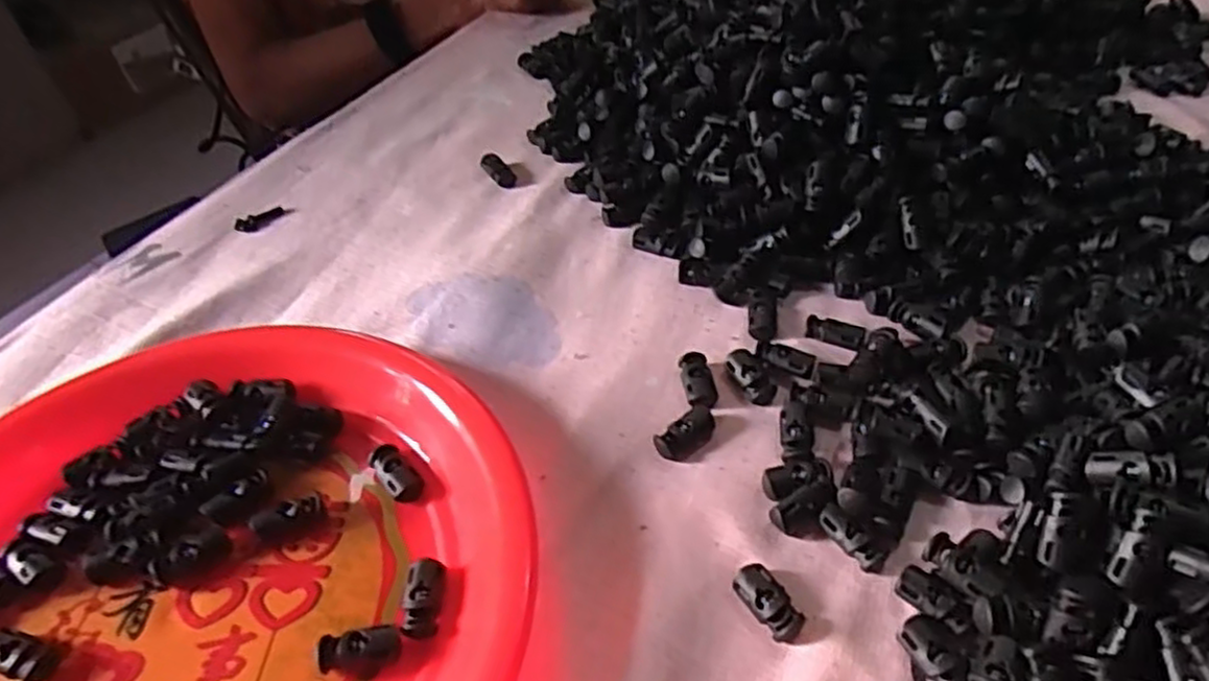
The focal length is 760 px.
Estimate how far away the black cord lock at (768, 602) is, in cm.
27.5
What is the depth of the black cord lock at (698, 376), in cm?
34.7
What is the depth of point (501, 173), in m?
0.47
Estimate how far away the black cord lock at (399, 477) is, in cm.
31.7
